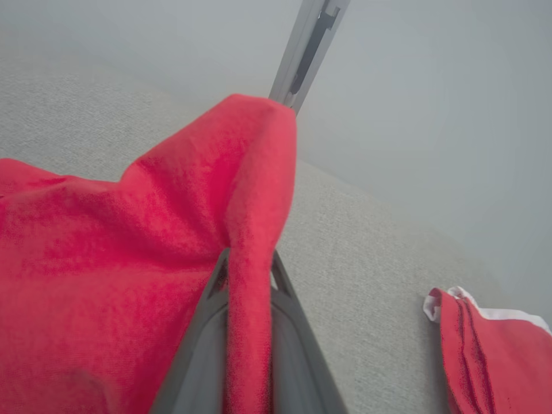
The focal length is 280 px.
Tell me the distance from the viewpoint to the spot at (383, 394). (in centimeters) Return JSON. -> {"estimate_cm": 18}
How far off is the spot at (108, 123) from whoever took this picture in centimeters? Return JSON. -> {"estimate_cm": 27}
How far does the camera sit from the spot at (374, 253) in centimeters? Return JSON. -> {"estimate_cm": 29}
